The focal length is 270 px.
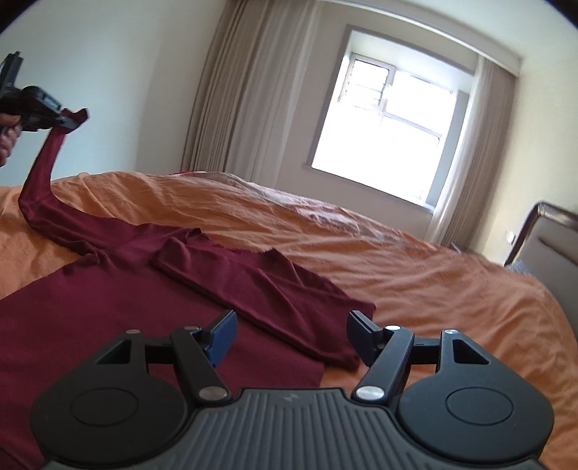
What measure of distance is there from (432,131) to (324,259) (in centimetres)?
305.5

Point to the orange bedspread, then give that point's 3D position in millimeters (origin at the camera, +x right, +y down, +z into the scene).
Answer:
[415,272], at (320, 48, 637)

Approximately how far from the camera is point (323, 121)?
240.1 centimetres

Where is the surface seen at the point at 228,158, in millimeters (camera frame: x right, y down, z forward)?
(-673, -1008, 2671)

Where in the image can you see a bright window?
(389, 123)

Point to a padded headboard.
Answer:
(546,239)

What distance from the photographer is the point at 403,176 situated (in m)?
2.809

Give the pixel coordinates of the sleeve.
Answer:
(39, 180)

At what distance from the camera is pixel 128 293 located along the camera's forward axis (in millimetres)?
314

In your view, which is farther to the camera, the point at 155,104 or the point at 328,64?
the point at 328,64

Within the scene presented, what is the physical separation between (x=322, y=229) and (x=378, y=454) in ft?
2.285

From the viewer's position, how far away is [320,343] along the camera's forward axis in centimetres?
34.1

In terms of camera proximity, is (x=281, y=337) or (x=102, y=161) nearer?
(x=281, y=337)

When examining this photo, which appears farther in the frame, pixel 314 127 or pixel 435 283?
pixel 314 127

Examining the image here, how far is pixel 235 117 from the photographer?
248.7 cm

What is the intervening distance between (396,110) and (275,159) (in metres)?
1.639

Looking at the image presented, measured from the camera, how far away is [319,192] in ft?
8.744

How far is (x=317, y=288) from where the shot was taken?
461 millimetres

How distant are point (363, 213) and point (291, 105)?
4.288ft

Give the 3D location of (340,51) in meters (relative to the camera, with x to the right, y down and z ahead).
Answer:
(0.489, -2.040, 2.104)

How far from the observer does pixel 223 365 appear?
0.877ft
